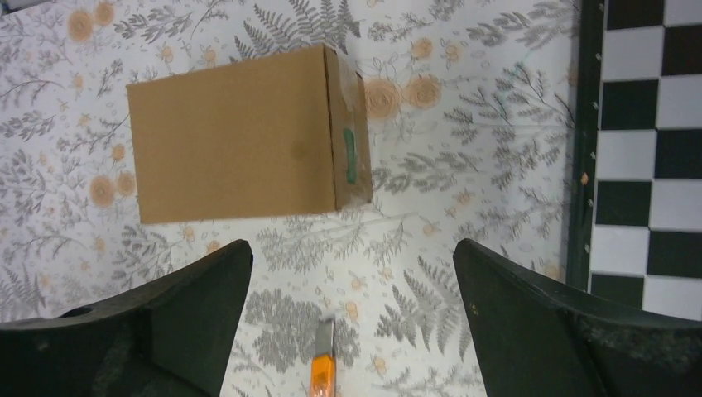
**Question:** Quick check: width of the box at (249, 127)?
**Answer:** approximately 4.5 in

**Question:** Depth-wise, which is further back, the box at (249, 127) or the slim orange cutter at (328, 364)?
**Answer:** the slim orange cutter

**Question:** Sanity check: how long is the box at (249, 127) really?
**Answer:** approximately 7.7 in

